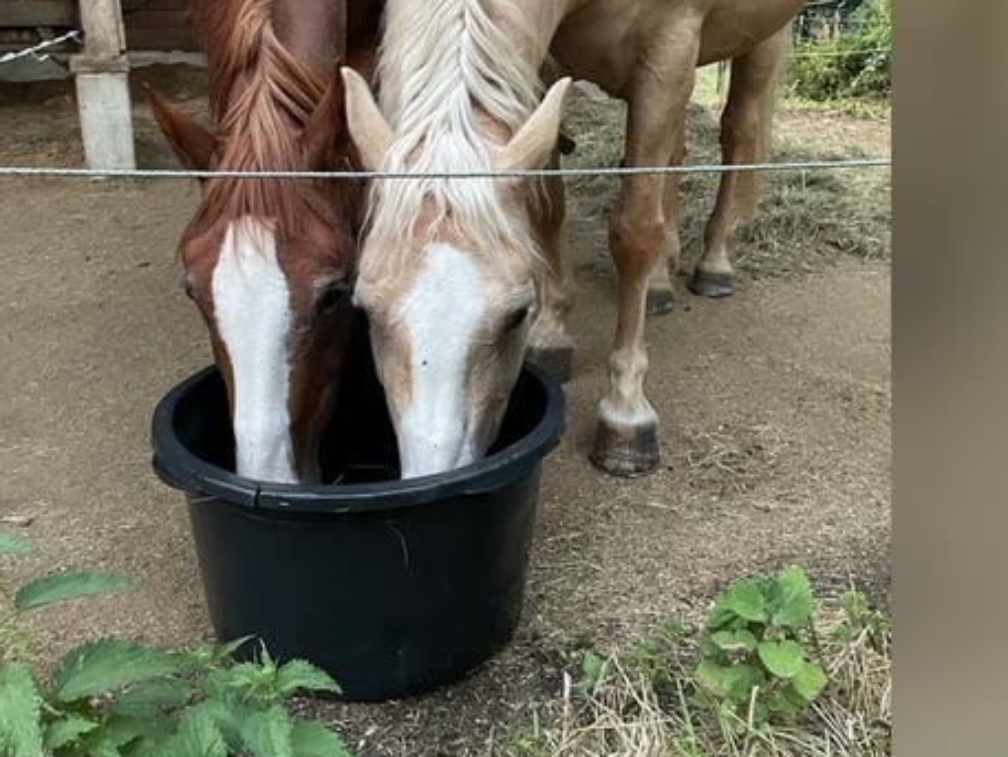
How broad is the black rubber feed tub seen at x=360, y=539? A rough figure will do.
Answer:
about 0.50 m
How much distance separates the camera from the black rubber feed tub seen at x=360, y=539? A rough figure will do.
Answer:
about 1.57 m
